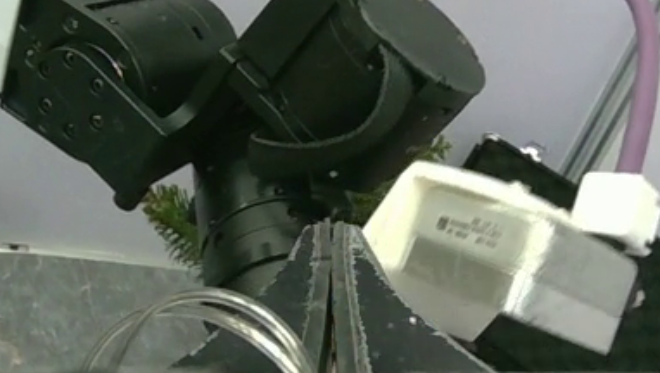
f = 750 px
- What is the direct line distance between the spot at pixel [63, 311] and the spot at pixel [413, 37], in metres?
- 0.60 m.
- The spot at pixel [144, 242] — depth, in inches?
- 35 in.
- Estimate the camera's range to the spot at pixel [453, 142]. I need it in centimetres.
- 91 cm.
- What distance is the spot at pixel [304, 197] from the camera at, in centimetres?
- 26 cm.
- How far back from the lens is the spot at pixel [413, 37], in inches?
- 9 in.
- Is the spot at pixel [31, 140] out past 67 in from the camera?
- No.
